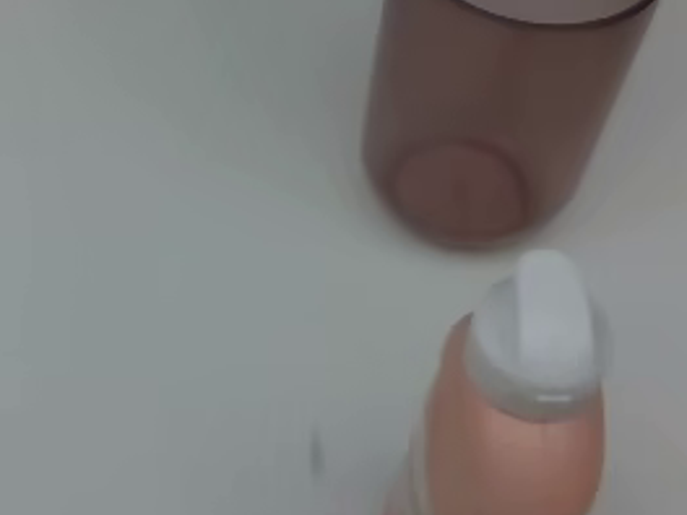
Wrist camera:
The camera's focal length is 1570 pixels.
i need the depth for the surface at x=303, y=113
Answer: The camera is 19.6 in from the surface at x=303, y=113.
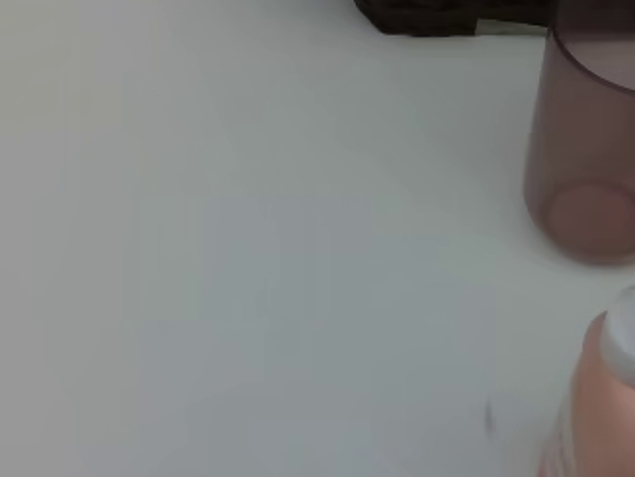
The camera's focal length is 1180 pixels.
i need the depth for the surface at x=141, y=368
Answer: The camera is 17.1 in from the surface at x=141, y=368.
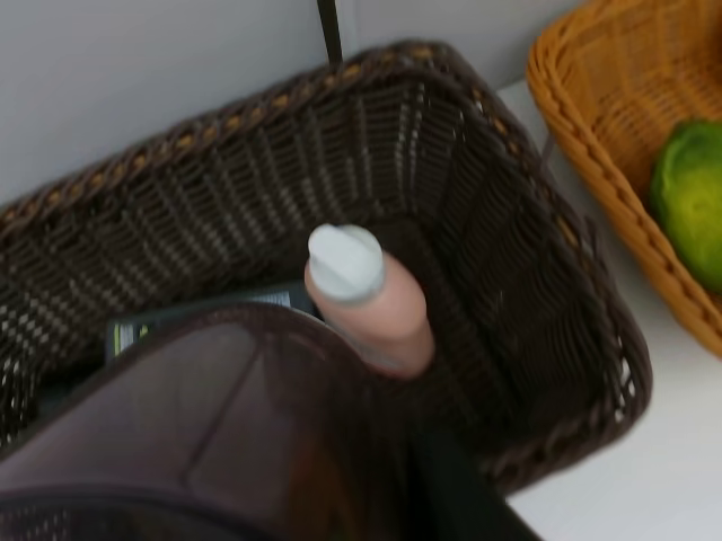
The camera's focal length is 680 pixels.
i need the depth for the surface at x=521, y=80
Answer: The camera is 15.9 in from the surface at x=521, y=80.
